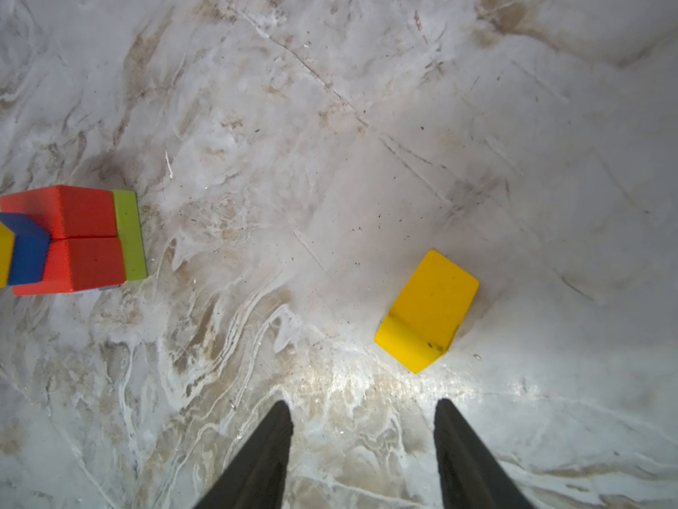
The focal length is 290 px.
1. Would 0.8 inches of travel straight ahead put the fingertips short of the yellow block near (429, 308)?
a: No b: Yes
b
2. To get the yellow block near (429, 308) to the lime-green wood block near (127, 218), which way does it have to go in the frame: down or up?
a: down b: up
b
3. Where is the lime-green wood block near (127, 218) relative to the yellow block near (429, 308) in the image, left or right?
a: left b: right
a
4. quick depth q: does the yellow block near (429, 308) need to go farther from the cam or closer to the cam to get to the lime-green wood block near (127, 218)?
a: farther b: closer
a
